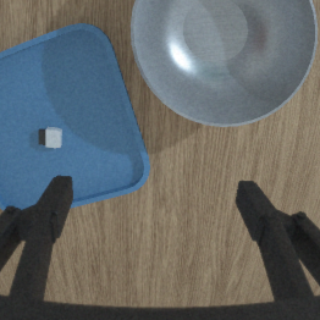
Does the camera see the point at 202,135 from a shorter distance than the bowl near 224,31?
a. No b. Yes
a. No
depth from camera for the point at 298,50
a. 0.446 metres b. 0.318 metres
b. 0.318 metres
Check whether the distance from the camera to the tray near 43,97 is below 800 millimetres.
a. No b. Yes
b. Yes
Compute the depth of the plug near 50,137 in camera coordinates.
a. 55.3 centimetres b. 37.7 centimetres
b. 37.7 centimetres
